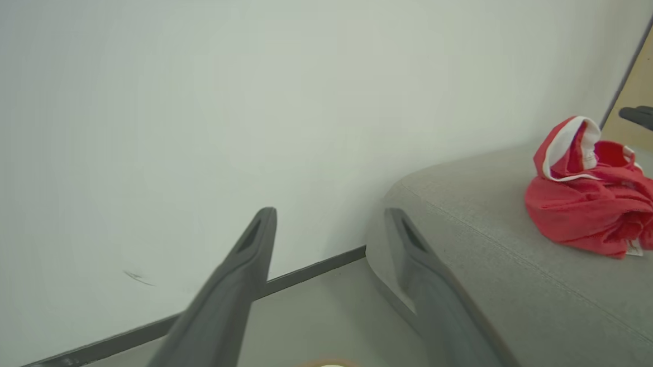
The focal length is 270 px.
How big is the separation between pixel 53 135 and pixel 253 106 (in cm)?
26.5

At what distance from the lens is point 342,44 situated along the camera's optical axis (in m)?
0.47

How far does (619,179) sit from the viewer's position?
1.006ft

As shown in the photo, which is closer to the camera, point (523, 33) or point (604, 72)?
point (523, 33)

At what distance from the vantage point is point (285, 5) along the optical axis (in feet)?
1.32

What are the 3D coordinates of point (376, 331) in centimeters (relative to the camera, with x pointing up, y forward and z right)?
(-33.0, 60.6, 11.2)

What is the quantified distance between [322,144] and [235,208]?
20.9 cm

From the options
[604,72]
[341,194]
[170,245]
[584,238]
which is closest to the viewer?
[584,238]

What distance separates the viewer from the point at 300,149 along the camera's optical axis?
53.5cm

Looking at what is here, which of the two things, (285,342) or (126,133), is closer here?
(126,133)

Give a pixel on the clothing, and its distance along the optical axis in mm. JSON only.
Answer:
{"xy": [588, 212], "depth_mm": 311}

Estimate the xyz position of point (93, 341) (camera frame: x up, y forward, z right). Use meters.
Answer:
(-0.294, 0.501, -0.435)

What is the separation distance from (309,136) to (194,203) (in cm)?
23.8

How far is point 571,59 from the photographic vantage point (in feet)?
2.93

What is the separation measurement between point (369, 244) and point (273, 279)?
0.24 metres

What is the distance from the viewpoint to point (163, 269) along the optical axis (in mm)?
509

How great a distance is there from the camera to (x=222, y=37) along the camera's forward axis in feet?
1.26

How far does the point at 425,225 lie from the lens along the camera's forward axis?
1.567ft
